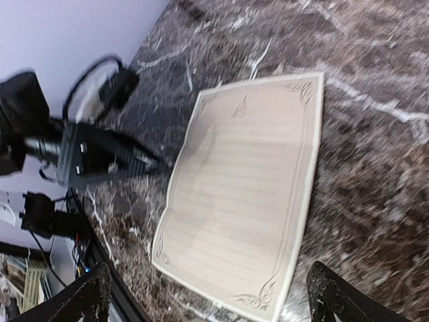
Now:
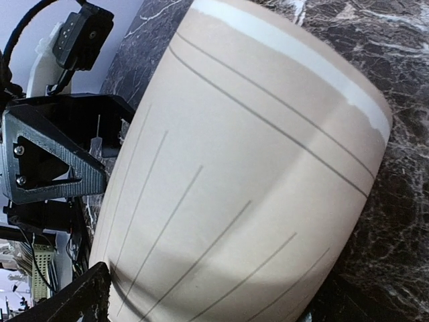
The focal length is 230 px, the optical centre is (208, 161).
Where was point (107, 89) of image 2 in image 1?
[111, 120]
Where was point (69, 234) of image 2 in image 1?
[74, 241]
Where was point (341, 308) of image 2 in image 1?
on the gripper
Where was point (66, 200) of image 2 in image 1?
[70, 212]
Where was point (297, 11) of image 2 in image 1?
[253, 70]
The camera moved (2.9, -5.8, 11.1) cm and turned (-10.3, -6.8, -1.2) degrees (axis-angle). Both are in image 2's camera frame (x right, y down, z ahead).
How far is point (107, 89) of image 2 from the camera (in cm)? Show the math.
In image 1: (111, 120)
Lens distortion: too large to triangulate
Estimated depth ≈ 44.2 cm
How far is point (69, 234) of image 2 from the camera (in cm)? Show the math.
In image 1: (74, 241)
Lens distortion: too large to triangulate
Estimated depth ≈ 41.2 cm
